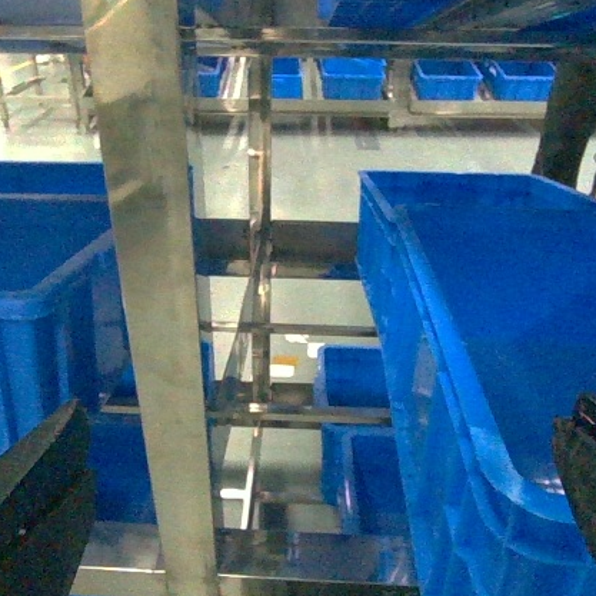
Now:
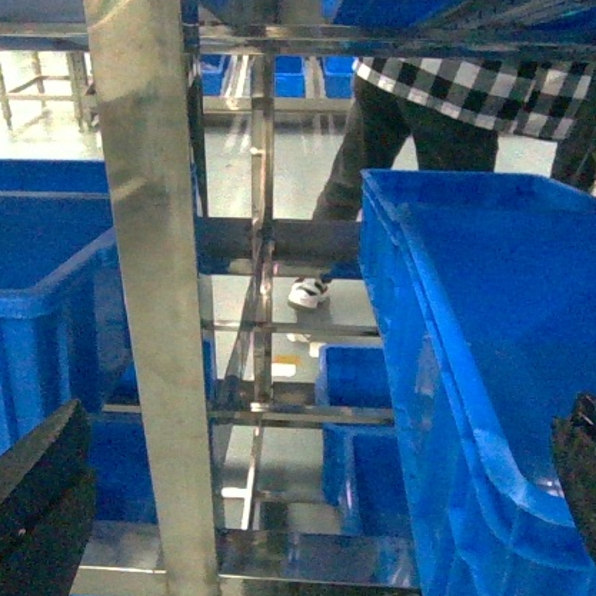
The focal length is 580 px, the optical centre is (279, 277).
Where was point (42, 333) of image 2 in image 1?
[40, 335]
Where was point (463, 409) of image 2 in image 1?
[460, 408]
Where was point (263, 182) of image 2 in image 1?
[261, 183]
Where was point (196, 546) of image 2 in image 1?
[195, 545]
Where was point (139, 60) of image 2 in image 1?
[136, 62]
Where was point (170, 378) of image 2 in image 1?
[169, 378]
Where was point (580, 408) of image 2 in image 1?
on the gripper
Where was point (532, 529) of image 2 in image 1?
[527, 525]
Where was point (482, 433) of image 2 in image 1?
[478, 432]
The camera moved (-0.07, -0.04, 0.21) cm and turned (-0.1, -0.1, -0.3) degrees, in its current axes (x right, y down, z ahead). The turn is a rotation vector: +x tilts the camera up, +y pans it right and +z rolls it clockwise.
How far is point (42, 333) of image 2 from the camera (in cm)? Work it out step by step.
Match in image 1: (40, 335)
Lens distortion: small
With the camera's turn undone = (40, 335) rotated by (0.1, 0.1, 0.3) degrees = (41, 333)
Shift in x = 41 - 42 = -1 px, too small to triangulate
Estimated depth: about 41.8 cm
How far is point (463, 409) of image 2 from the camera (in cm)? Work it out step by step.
Match in image 1: (460, 408)
Lens distortion: small
With the camera's turn undone = (460, 408) rotated by (0.1, 0.1, 0.3) degrees = (460, 408)
Shift in x = 460 - 463 = -3 px, too small to triangulate
Estimated depth: about 29.8 cm
